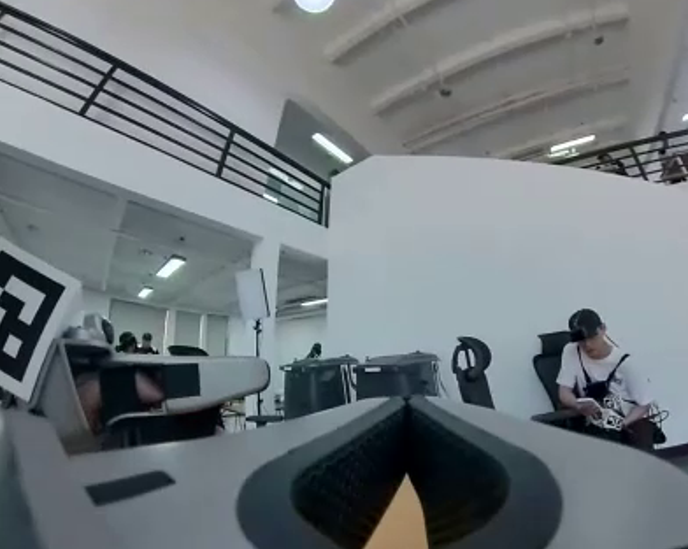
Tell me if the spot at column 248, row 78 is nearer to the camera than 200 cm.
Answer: no
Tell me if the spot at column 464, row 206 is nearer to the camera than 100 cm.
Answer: no
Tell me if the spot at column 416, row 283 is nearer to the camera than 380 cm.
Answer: yes
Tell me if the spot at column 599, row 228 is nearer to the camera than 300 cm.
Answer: yes
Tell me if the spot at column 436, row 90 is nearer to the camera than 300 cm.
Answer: no
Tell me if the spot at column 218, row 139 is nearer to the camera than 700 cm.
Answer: yes
